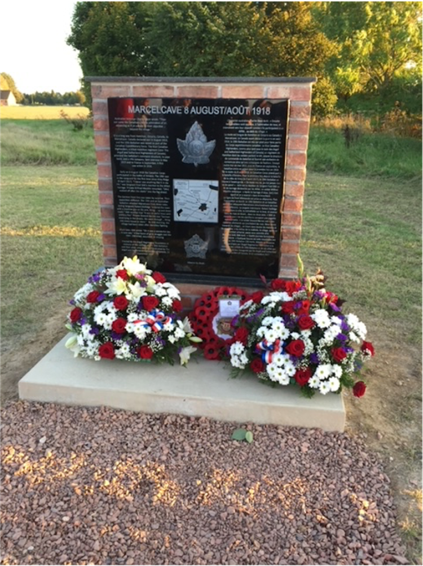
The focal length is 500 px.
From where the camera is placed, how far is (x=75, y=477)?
250 centimetres

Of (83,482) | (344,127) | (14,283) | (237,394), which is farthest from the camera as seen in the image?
(344,127)

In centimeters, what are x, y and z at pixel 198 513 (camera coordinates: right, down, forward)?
(-6, 105, 229)

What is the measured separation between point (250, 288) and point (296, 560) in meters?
1.93

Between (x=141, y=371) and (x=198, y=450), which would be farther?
(x=141, y=371)

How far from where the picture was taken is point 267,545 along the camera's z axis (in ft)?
7.00

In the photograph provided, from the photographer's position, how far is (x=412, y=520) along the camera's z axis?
7.57ft

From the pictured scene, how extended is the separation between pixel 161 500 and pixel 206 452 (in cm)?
41

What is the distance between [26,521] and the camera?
7.36 ft

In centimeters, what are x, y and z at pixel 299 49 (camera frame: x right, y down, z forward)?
(356, -945, 2044)

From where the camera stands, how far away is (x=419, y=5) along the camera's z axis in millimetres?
19109

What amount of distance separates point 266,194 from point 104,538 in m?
2.26

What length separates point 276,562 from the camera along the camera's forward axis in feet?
6.75

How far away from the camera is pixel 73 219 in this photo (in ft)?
28.3

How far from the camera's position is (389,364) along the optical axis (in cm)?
379

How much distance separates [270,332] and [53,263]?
3.94 m

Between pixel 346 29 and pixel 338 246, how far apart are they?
17.9 meters

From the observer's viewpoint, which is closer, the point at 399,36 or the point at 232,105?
the point at 232,105

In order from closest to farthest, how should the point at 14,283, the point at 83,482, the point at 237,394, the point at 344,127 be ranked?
the point at 83,482
the point at 237,394
the point at 14,283
the point at 344,127

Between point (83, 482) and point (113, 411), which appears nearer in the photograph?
point (83, 482)

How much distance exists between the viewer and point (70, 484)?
8.04 ft

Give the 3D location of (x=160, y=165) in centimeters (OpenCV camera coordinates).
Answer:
(-35, -81, 347)

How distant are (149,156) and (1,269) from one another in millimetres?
3283
